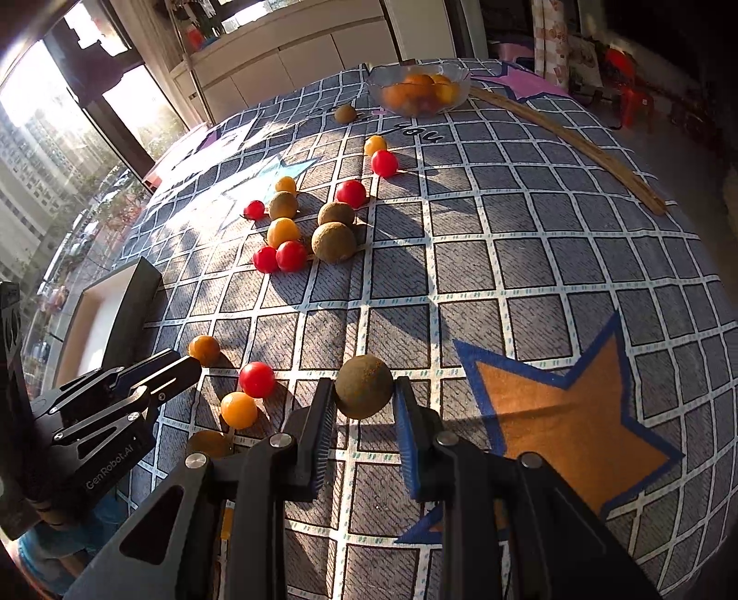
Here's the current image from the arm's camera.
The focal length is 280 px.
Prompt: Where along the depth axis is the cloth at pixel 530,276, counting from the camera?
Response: About 144 millimeters.

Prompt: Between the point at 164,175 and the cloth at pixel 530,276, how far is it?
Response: ~1247 millimeters

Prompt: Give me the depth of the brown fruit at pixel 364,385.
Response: Looks like 108 millimeters.

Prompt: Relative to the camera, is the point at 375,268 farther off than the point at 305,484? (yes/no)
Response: Yes.

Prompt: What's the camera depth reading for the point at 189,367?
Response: 157 millimeters, roughly.

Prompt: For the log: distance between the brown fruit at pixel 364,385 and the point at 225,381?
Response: Roughly 110 millimeters in a straight line.

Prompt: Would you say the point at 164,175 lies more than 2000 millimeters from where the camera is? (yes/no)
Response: No.

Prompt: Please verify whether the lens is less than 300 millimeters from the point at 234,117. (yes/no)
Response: No.

